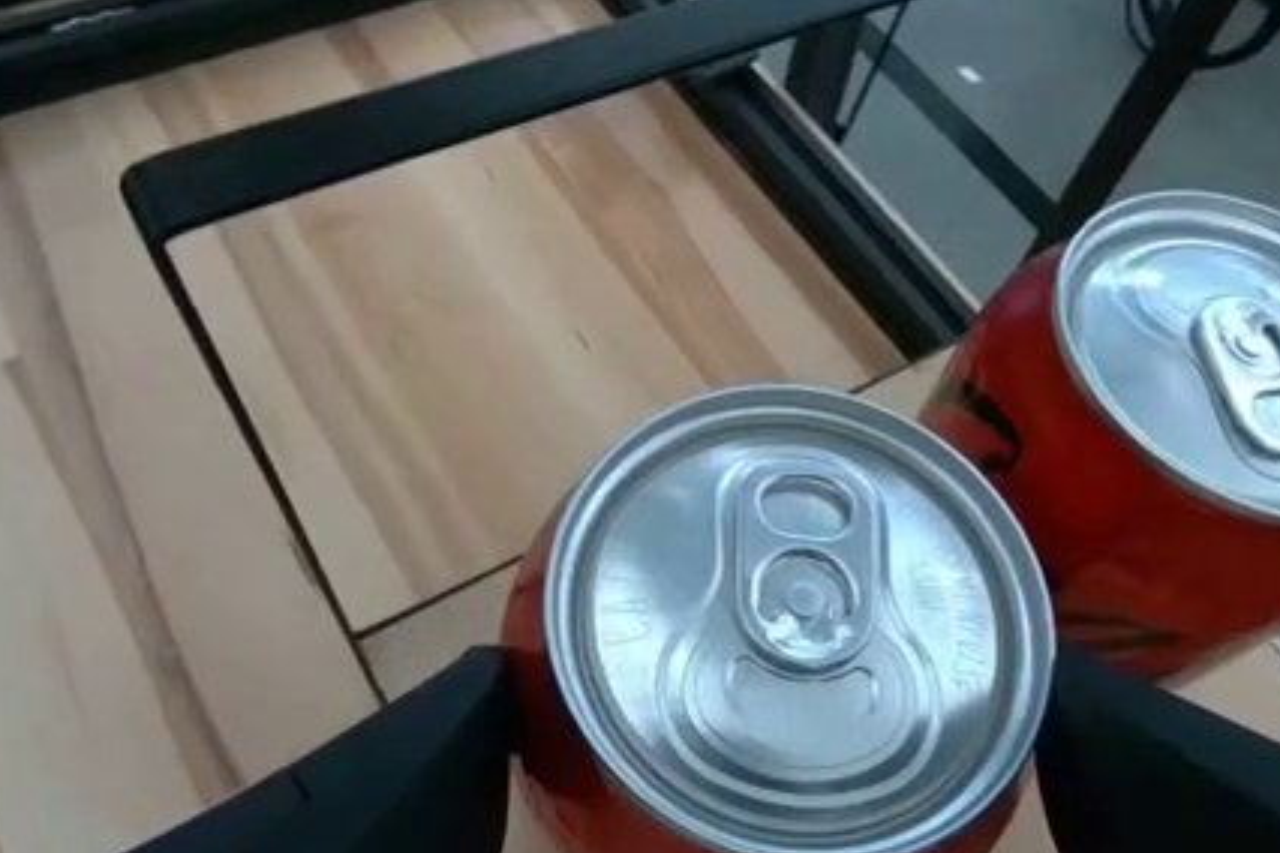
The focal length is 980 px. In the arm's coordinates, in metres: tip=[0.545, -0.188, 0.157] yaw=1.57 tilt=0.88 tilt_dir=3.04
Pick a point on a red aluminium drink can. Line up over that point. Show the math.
Red aluminium drink can: at (776, 635)
Spot straight below the gripper: (786, 680)
Gap right in the image ≈ -0.003 m
Gap up in the image ≈ 0.001 m
Image right, in the arm's axes = (cos(yaw), sin(yaw)) = (cos(1.57), sin(1.57)) = (0.001, 1.000)
Image up, in the arm's axes = (-sin(yaw), cos(yaw)) = (-1.000, 0.001)
Move = gap right × image right + gap up × image up = -0.003 × (0.001, 1.000) + 0.001 × (-1.000, 0.001) = (-0.001, -0.003) m
Goal = tip + move = (0.545, -0.188) + (-0.001, -0.003) = (0.544, -0.191) m
Length of the move = √((-0.001)² + (-0.003)²) = 0.003 m
Lined up to begin with (within 0.02 m)? 0.003 < 0.02, so yes
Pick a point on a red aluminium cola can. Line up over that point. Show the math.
Red aluminium cola can: at (1191, 400)
Spot straight below the gripper: (786, 680)
Gap right in the image ≈ 0.052 m
Gap up in the image ≈ 0.035 m
Image right, in the arm's axes = (cos(yaw), sin(yaw)) = (cos(1.57), sin(1.57)) = (0.001, 1.000)
Image up, in the arm's axes = (-sin(yaw), cos(yaw)) = (-1.000, 0.001)
Move = gap right × image right + gap up × image up = 0.052 × (0.001, 1.000) + 0.035 × (-1.000, 0.001) = (-0.035, 0.052) m
Goal = tip + move = (0.545, -0.188) + (-0.035, 0.052) = (0.510, -0.136) m
Length of the move = √((-0.035)² + 0.052²) = 0.063 m
Lined up to begin with (within 0.02 m)? 0.063 ≥ 0.02, so no
